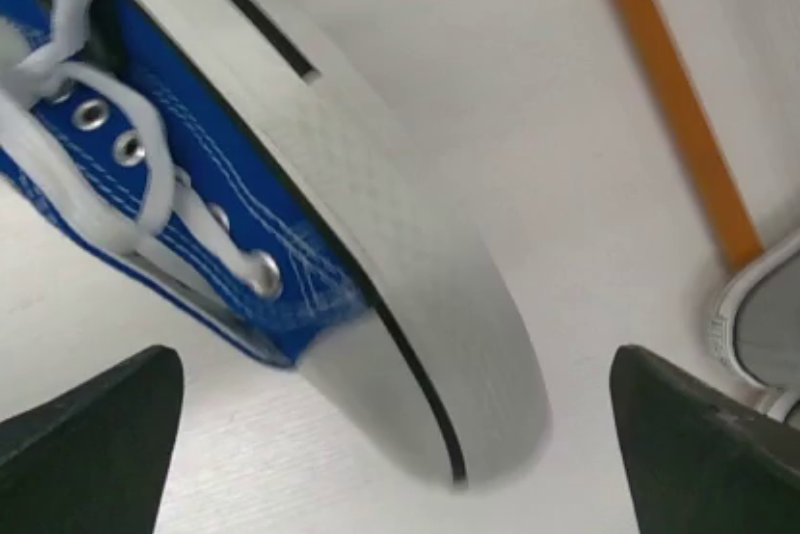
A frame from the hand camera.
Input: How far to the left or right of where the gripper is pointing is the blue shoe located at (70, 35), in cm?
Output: Left by 7.1 cm.
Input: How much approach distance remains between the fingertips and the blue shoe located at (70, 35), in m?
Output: 0.062 m.
